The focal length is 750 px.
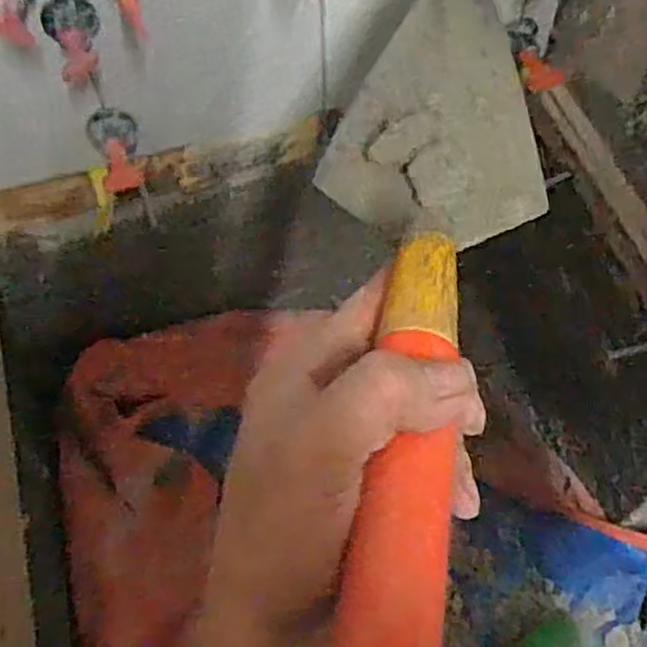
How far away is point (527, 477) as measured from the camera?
763 millimetres

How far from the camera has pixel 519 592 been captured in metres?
0.738

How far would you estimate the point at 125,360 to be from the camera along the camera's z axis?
27.09 inches

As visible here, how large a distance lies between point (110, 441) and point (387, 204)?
0.426 m

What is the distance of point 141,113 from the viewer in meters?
0.502

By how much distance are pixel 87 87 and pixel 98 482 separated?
0.354 metres

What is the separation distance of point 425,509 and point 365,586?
0.103ft

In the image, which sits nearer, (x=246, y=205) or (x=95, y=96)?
(x=95, y=96)

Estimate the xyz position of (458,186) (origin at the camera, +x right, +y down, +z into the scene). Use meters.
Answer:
(0.062, -0.064, 0.346)

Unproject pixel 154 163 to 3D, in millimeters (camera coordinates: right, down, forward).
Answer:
(-127, -120, 563)

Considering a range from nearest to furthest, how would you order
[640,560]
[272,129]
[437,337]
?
[437,337] < [272,129] < [640,560]

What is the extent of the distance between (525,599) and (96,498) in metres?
0.423

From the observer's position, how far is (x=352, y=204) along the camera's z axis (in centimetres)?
35.9

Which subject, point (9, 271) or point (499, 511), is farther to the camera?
point (499, 511)

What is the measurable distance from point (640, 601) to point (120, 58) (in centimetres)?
66.5

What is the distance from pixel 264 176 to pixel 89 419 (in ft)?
0.876

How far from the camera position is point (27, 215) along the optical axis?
56.6 centimetres

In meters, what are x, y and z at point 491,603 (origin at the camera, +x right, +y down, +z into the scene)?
(0.166, 0.276, 0.736)

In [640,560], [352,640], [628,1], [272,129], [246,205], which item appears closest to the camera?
[352,640]

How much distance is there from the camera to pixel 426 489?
233 millimetres

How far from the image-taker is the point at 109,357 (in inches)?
26.68

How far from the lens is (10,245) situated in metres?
0.587

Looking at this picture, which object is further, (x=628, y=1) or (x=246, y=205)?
(x=246, y=205)
